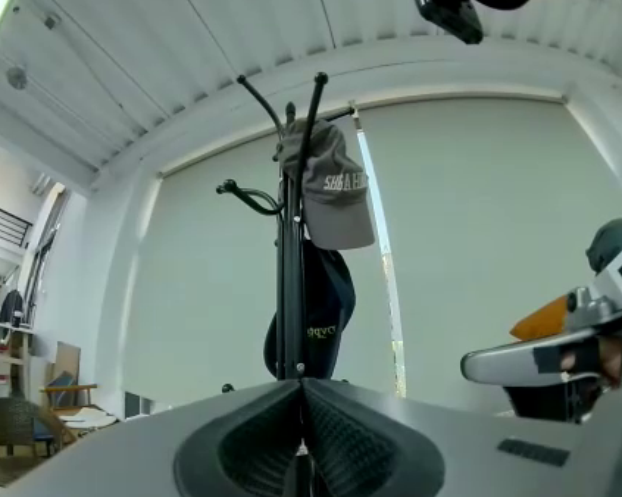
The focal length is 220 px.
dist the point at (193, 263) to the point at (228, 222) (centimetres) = 34
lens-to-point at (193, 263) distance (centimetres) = 126
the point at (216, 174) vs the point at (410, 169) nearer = point at (410, 169)
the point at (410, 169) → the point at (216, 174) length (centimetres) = 131
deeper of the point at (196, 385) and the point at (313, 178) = point at (196, 385)
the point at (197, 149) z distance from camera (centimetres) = 165
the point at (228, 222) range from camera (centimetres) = 131
